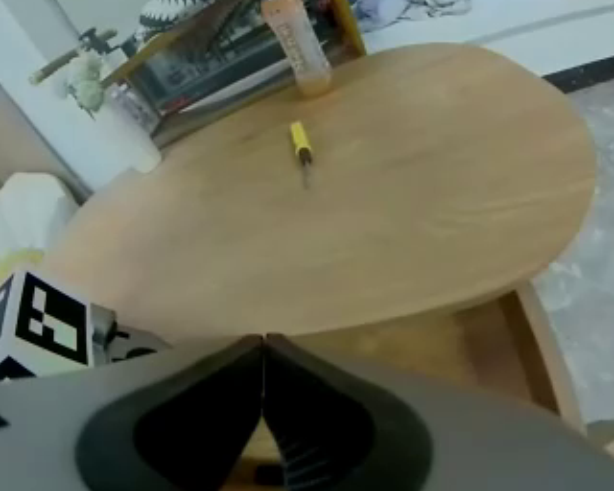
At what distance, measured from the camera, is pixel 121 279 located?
0.370 meters

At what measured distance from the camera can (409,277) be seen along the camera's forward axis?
0.725 feet

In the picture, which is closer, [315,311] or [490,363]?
[315,311]

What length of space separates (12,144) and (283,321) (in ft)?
5.480

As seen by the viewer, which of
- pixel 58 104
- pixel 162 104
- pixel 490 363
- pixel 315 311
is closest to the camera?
pixel 315 311

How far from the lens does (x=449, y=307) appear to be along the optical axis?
201 mm

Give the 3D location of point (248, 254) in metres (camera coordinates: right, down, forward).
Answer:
(-0.061, 0.010, 0.303)

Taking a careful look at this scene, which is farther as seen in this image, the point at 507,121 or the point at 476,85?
the point at 476,85

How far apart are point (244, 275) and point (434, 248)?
176 millimetres

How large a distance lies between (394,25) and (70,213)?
4.839 ft

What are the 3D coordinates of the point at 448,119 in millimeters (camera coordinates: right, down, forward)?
(165, -138, 302)

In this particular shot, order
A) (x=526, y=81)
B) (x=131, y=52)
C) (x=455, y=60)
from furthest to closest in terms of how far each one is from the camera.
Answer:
(x=131, y=52)
(x=455, y=60)
(x=526, y=81)

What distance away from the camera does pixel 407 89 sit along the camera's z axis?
0.372 m

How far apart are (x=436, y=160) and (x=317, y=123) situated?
0.202 meters

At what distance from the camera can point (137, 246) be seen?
1.332 feet

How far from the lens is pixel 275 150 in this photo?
1.351 feet

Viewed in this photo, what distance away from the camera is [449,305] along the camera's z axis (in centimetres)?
20.0

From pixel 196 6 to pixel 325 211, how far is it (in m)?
0.454

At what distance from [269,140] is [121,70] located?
0.407 metres

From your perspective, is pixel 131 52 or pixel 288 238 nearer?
pixel 288 238

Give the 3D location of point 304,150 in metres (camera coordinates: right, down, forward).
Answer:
(-0.002, -0.120, 0.357)

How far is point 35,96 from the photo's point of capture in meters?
0.788

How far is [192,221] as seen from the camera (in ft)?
1.264
